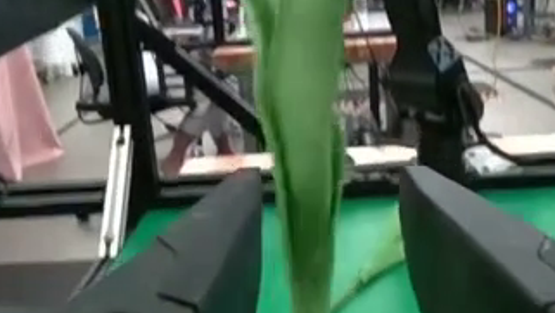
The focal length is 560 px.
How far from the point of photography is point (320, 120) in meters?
0.107

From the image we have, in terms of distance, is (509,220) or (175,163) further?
(175,163)

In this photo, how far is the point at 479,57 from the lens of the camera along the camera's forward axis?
4639 millimetres

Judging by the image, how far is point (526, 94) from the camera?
150.99 inches

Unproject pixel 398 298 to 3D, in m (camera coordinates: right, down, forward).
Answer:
(0.101, 0.117, 0.481)

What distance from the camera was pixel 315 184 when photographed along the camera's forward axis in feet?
0.354

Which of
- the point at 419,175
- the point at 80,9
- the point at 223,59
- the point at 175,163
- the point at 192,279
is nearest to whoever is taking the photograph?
the point at 192,279

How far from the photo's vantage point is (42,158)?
3.635 m

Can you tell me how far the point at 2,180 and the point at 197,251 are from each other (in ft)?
2.595

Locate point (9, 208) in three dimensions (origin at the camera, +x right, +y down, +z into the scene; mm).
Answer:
(-337, 64, 708)

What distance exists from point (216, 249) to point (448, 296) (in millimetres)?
36

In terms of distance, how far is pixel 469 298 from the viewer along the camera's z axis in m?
0.078

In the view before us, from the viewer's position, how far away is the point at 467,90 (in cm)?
62.6

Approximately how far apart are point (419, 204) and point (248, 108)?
561 millimetres

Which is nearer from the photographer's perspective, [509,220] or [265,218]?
[509,220]

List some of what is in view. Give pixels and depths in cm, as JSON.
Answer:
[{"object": "pink-red tulip", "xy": [306, 139], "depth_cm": 10.8}]

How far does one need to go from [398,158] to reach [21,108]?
3.324 metres

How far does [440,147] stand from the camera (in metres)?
0.653
